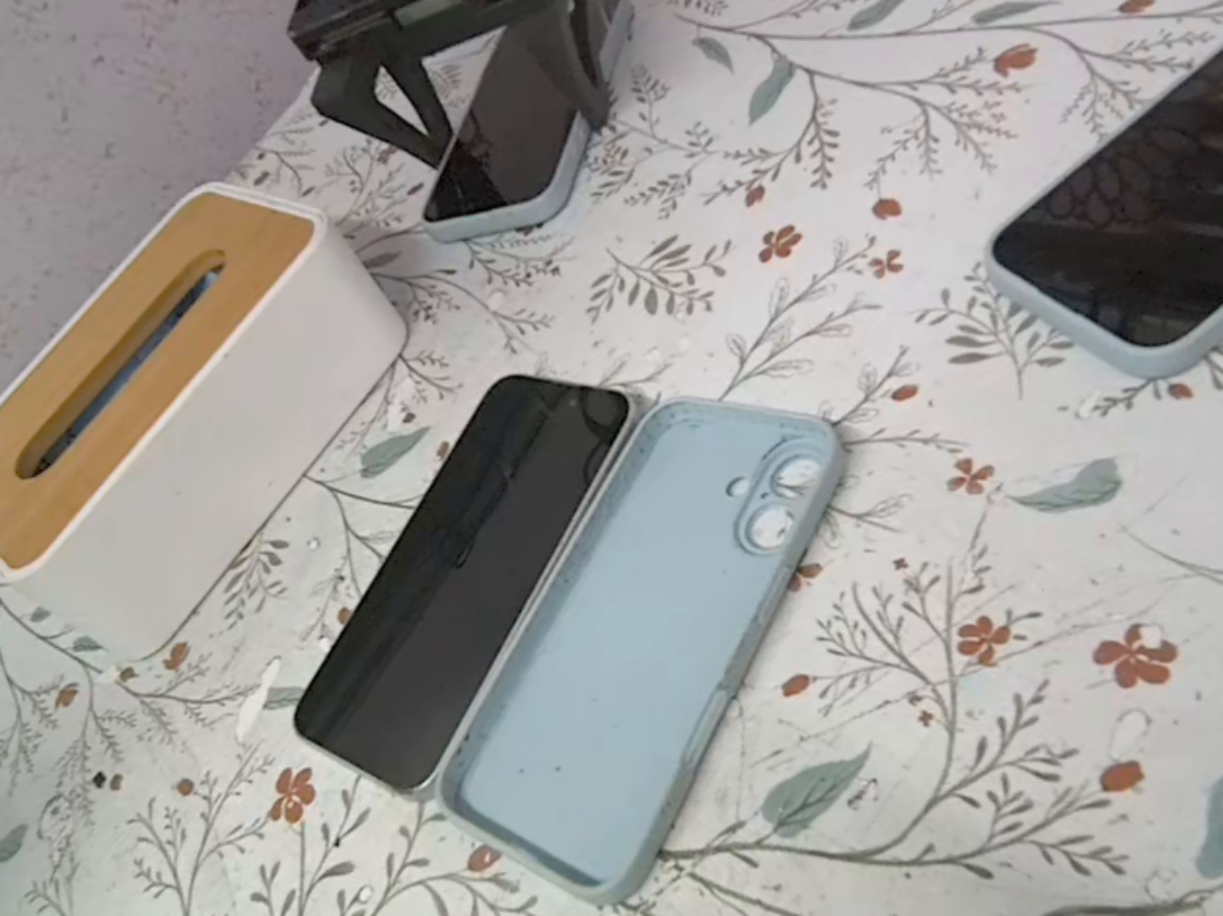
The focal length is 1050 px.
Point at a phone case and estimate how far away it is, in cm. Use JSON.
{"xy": [600, 708], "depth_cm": 31.4}
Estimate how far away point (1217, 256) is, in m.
0.29
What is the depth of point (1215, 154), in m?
0.31
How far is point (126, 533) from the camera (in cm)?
39.5
